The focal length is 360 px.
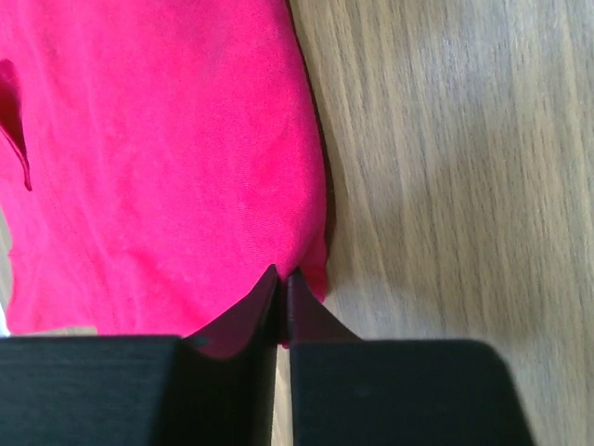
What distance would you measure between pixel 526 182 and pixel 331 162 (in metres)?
0.069

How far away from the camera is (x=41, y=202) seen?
279 millimetres

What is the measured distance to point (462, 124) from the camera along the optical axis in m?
0.117

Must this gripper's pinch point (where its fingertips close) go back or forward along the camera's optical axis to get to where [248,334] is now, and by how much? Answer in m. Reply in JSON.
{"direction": "back", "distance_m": 0.069}

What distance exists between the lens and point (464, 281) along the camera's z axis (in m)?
0.129

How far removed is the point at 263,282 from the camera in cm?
12.3

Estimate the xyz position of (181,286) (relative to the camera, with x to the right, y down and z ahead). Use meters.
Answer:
(-0.068, 0.034, 0.209)

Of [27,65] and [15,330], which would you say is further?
[15,330]

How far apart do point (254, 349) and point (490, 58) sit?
0.107 meters

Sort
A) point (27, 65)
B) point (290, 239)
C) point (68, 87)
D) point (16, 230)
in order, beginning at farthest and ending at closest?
point (16, 230) > point (27, 65) > point (68, 87) > point (290, 239)

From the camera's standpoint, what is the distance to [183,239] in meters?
0.200

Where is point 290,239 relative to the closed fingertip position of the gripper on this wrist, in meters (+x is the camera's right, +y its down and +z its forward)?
(0.003, -0.014, 0.000)

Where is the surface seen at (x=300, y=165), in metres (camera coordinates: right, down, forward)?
(0.000, -0.024, 0.144)

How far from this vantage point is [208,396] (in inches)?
1.84

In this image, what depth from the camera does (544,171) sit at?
10.7cm

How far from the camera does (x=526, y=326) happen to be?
0.120 m

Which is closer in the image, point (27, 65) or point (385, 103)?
point (385, 103)

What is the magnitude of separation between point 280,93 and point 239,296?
9.9cm

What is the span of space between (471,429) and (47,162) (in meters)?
0.300

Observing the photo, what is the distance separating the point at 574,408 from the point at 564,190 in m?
0.072

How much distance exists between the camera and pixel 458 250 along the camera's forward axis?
0.127 metres

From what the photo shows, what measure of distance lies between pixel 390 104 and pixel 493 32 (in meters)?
0.037

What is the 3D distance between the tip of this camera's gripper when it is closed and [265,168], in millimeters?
44

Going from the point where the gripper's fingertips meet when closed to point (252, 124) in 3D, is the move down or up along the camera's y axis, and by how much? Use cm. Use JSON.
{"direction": "up", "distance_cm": 6.1}

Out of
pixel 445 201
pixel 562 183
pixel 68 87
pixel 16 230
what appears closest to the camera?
pixel 562 183

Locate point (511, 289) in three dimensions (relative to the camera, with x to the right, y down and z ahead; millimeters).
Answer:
(71, 21, 120)

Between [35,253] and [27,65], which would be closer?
[27,65]
